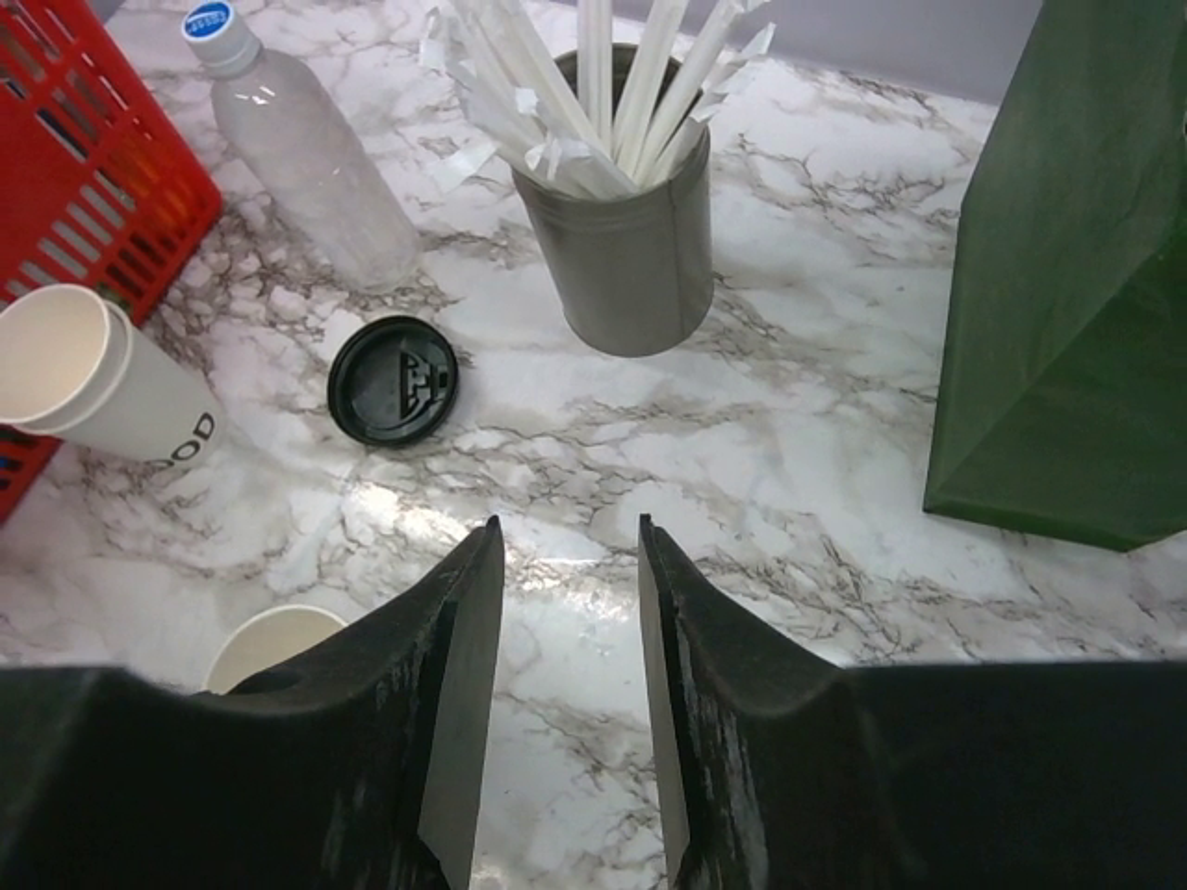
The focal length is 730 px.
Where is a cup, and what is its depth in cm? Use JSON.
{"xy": [88, 381], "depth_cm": 39.8}
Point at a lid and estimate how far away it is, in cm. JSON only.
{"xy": [394, 375], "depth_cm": 50.2}
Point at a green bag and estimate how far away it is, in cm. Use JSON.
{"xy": [1061, 418], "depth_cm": 27.9}
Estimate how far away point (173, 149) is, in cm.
52.8
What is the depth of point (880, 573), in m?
0.417
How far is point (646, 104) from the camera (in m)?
0.385
